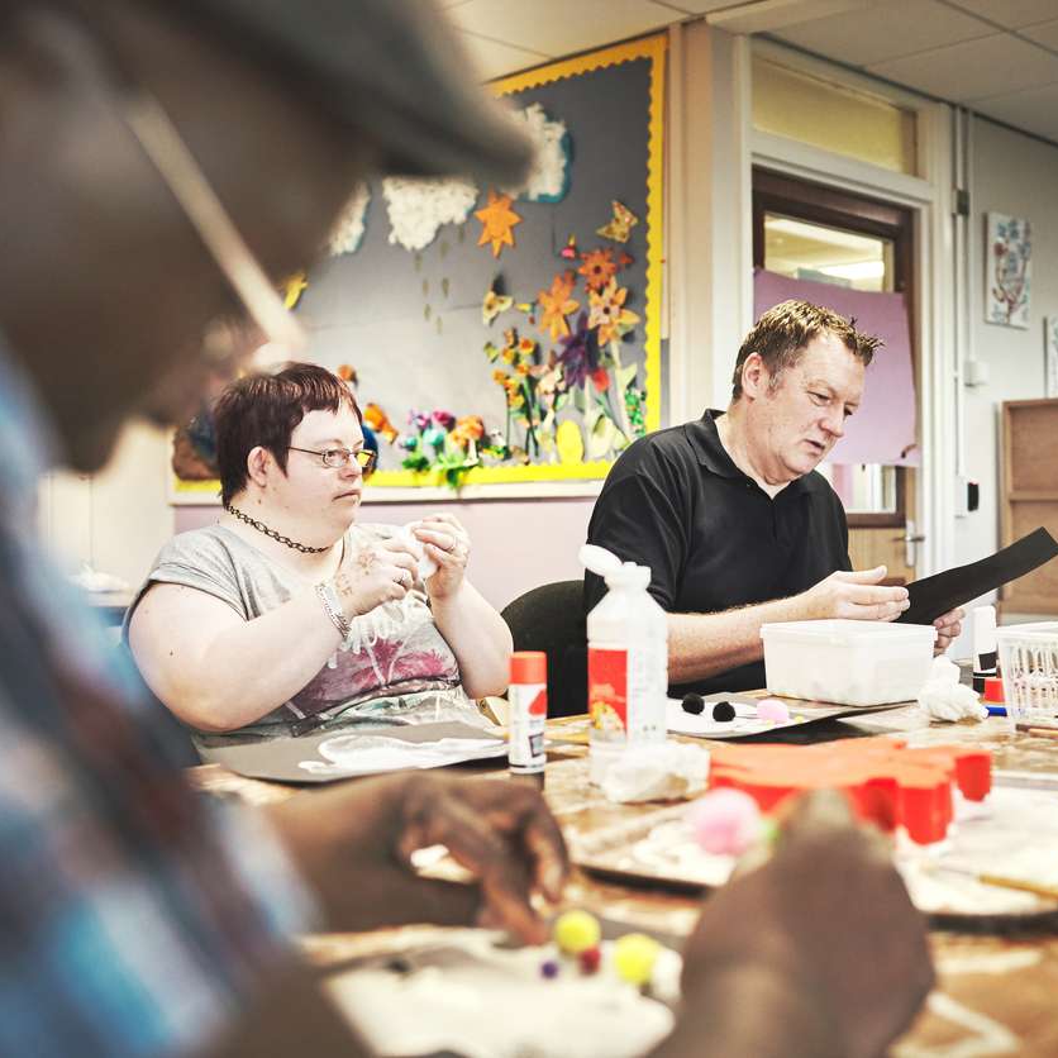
- Can you estimate how long the white glue bottle at column 625, row 662 is in meters?
- about 0.20 m
- the white glue bottle at column 625, row 662, width
I need it in meters.
- about 0.07 m
- closer to camera: the white glue bottle at column 625, row 662 or the red foam shape?
- the red foam shape
